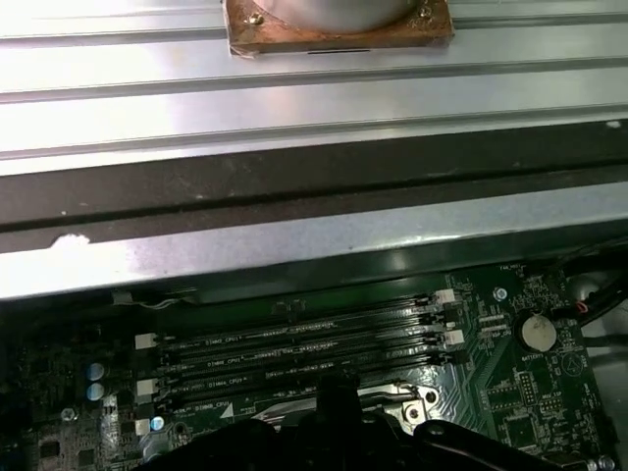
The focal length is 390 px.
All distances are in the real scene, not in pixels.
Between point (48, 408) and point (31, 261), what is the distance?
0.567 feet

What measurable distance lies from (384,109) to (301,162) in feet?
0.718

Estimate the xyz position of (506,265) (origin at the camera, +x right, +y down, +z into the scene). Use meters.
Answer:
(0.111, 0.014, 0.221)

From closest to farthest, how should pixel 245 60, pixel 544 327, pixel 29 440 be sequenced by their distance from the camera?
1. pixel 29 440
2. pixel 544 327
3. pixel 245 60

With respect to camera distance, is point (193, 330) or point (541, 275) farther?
point (541, 275)

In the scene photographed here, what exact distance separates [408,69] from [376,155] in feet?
0.790

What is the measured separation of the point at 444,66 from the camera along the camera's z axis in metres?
0.275

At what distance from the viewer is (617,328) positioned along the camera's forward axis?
0.790 ft

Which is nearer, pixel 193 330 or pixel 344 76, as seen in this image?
pixel 193 330

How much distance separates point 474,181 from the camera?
0.066 metres

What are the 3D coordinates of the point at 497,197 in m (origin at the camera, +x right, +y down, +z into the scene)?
(0.031, -0.007, 0.066)

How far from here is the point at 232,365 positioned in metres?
0.196

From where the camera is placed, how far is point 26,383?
0.610ft

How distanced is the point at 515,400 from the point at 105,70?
1.029ft

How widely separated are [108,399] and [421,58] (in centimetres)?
28.6

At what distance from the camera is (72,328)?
0.192 m

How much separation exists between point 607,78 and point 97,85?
1.165 ft

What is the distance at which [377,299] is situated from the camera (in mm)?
211

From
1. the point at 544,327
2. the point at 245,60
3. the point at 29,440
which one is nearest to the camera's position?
the point at 29,440

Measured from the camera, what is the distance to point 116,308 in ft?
0.588

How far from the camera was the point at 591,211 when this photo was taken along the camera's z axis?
0.068 meters

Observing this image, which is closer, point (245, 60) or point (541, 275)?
point (541, 275)

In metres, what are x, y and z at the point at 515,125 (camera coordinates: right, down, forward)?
(0.142, -0.081, 0.270)
